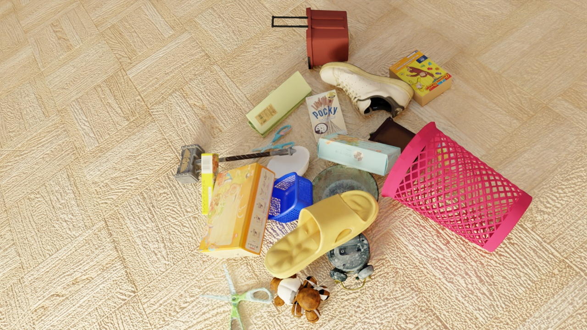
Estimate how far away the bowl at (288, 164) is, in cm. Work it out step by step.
Edges: (266, 165), (308, 165)
Physical span across the line of sight ≈ 10.1 cm
Apparent span = 308 − 266 = 42 px
Focal length ≈ 420 px
Distance from the camera = focal length × physical span ÷ apparent span = 420 × 10.1 ÷ 42 = 101.0 cm
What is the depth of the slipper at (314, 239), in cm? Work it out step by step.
Edges: (264, 265), (374, 197)
Physical span across the line of sight ≈ 26.1 cm
Apparent span = √((374 − 264)² + (265 − 197)²) = 129 px
Distance from the camera = focal length × physical span ÷ apparent span = 420 × 26.1 ÷ 129 = 85.0 cm
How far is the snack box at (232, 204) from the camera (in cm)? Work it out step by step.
Edges: (247, 165), (228, 257)
Physical span across the line of sight ≈ 21.3 cm
Apparent span = √((247 − 228)² + (257 − 165)²) = 94 px
Distance from the camera = focal length × physical span ÷ apparent span = 420 × 21.3 ÷ 94 = 95.2 cm
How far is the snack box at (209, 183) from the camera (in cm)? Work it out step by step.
Edges: (209, 153), (207, 214)
Physical span across the line of sight ≈ 14.7 cm
Apparent span = √((209 − 207)² + (214 − 153)²) = 61 px
Distance from the camera = focal length × physical span ÷ apparent span = 420 × 14.7 ÷ 61 = 101.2 cm
